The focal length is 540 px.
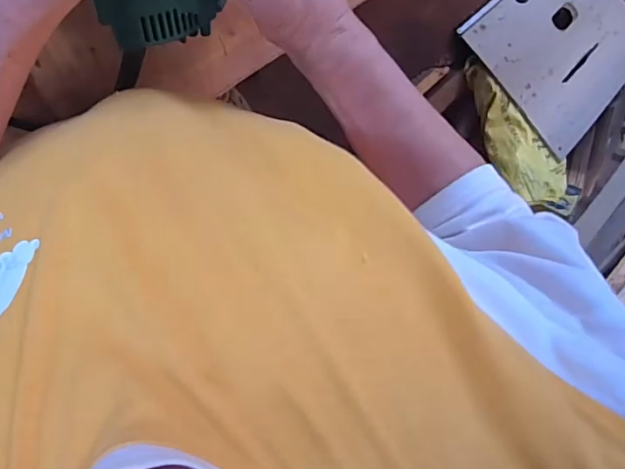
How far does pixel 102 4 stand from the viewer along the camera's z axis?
0.308 metres

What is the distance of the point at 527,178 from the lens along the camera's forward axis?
1.655m

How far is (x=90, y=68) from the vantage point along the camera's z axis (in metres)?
0.360

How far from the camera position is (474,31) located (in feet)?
5.639

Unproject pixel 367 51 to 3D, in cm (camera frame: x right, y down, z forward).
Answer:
(3.6, -11.0, 31.7)

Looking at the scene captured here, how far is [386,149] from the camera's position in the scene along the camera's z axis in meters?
0.342

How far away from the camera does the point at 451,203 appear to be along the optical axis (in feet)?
1.137

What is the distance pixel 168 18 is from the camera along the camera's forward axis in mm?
314

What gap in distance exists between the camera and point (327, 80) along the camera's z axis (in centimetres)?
32.8

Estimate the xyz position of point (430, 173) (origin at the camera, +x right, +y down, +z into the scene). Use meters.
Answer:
(0.077, -0.037, 0.341)

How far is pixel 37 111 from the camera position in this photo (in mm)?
358

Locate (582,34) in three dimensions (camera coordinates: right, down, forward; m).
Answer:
(1.092, -0.709, 1.806)
